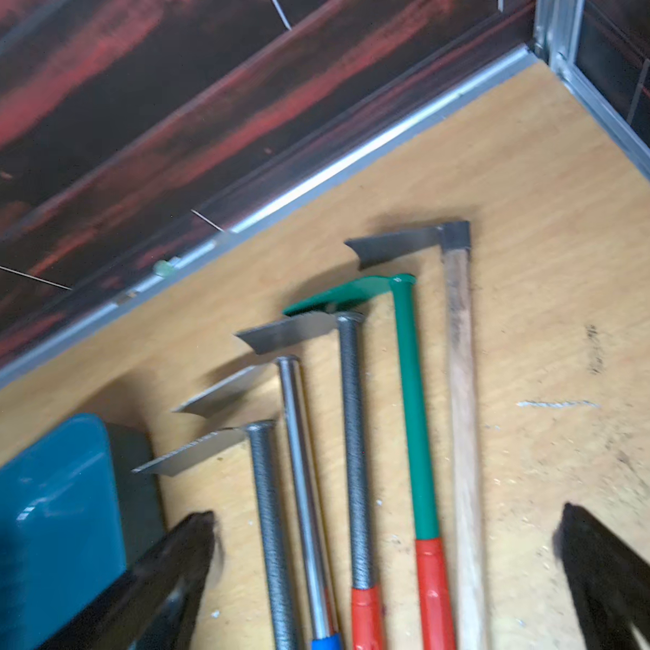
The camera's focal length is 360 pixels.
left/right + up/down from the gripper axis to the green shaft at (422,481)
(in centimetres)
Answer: It's 3.8 centimetres to the right and 16.9 centimetres down in the gripper's frame.
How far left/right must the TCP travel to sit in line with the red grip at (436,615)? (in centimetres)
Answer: Looks like 4.6 centimetres to the right.
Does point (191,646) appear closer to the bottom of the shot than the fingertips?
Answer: Yes.
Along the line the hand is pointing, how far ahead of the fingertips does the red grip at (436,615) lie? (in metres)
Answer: About 0.097 metres along the axis.
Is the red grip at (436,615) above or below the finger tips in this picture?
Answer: The red grip at (436,615) appears below the finger tips in the picture.
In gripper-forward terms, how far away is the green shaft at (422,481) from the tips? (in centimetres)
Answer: The green shaft at (422,481): 16.3 centimetres.
